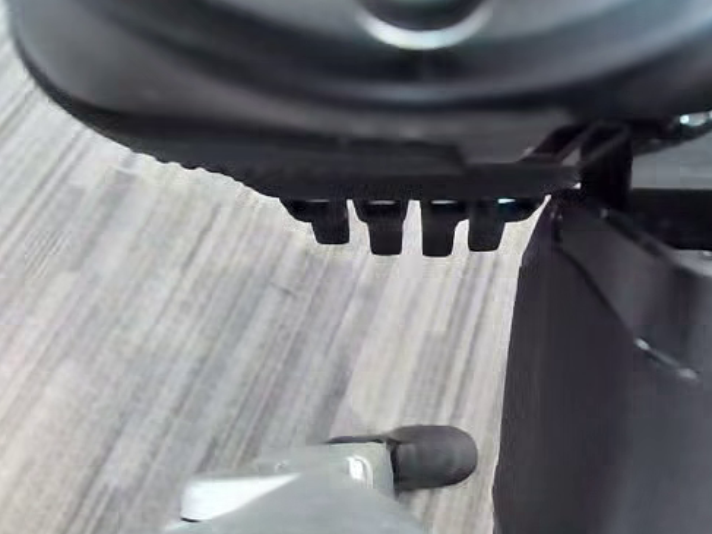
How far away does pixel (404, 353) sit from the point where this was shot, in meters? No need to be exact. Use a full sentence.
In camera coordinates, pixel (404, 353) has a depth of 0.56 meters.
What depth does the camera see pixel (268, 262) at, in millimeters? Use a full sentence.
The camera is separated from pixel (268, 262) by 601 millimeters.
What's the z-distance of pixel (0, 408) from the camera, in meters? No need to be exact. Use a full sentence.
The distance between the lens and pixel (0, 408) is 0.57 meters.
